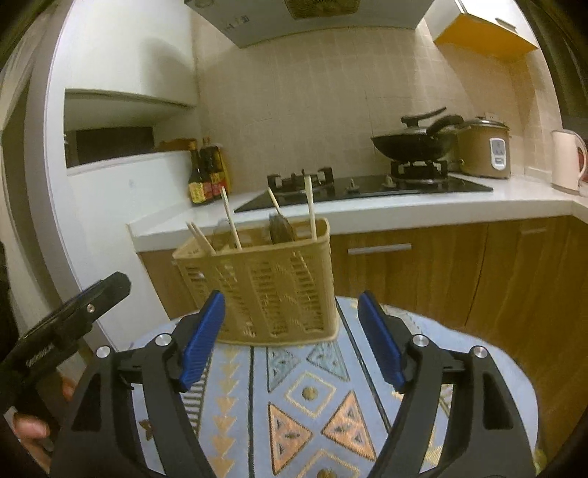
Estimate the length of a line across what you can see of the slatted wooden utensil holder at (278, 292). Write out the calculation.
Physical size ≈ 16.0 cm
Edge pixels: (249, 228), (262, 345)
Apparent size = √((262 - 249)² + (345 - 228)²) = 118 px
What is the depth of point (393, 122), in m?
0.85
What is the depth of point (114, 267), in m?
0.51
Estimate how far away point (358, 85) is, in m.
0.81
